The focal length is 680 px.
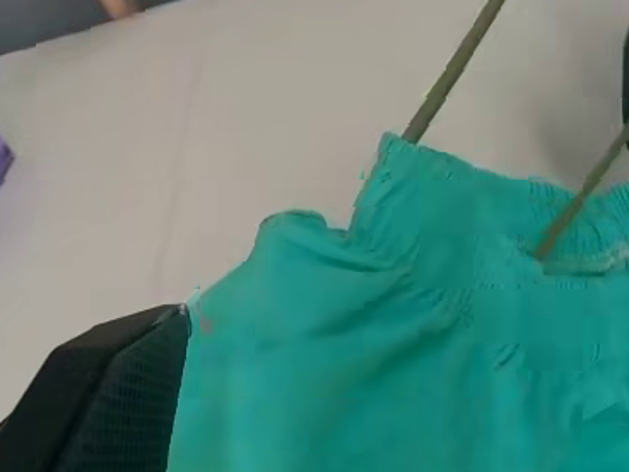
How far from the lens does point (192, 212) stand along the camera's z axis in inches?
18.09

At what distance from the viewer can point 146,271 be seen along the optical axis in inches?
17.31

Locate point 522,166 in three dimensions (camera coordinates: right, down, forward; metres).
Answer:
(0.107, -0.036, 0.342)

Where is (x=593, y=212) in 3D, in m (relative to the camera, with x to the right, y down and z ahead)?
(0.124, -0.010, 0.291)

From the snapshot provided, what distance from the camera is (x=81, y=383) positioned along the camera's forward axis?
73 mm

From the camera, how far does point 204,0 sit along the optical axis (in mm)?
650

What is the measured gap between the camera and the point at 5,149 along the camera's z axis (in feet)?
1.92

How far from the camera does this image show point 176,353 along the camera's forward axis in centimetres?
9.9

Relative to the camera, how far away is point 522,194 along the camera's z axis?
29.2cm

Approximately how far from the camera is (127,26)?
678 millimetres

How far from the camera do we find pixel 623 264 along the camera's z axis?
0.28 metres

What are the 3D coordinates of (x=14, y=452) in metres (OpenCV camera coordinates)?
(-0.028, 0.021, 0.065)
